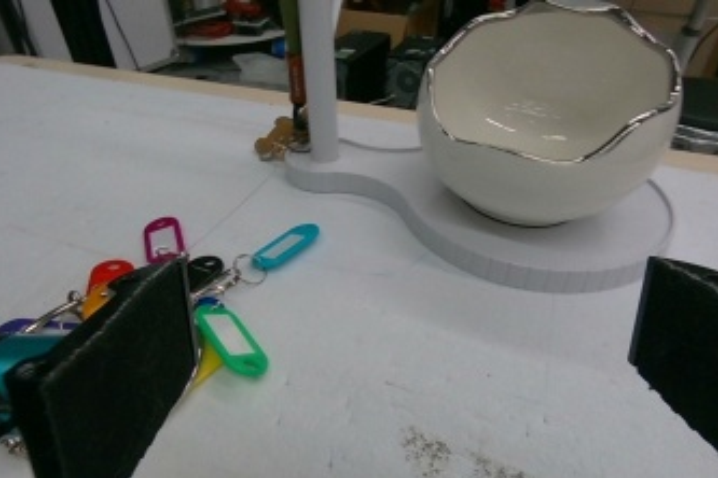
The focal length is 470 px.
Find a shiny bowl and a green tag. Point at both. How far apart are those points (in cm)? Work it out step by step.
Shiny bowl: at (548, 110), depth ≈ 29.2 cm
Green tag: at (223, 330), depth ≈ 21.2 cm
Offset across the image ≈ 21.9 cm
Depth offset = 29.2 − 21.2 = 8.0 cm
Straight-line distance = √(offset across the image² + depth offset²) = √(21.9² + 8.0²) = 23.3 cm
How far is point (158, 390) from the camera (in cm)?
7.6
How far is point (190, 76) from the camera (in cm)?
241.9
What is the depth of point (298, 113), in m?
0.330
